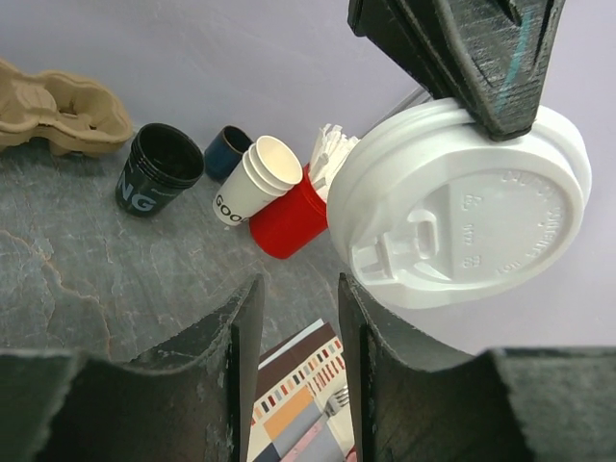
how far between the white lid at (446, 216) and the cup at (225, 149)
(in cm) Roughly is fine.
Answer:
roughly 54 centimetres
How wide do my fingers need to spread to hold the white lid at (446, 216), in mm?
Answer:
roughly 85 millimetres
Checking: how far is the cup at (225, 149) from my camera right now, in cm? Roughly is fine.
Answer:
roughly 61 centimetres
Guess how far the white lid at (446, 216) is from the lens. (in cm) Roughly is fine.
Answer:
roughly 12 centimetres
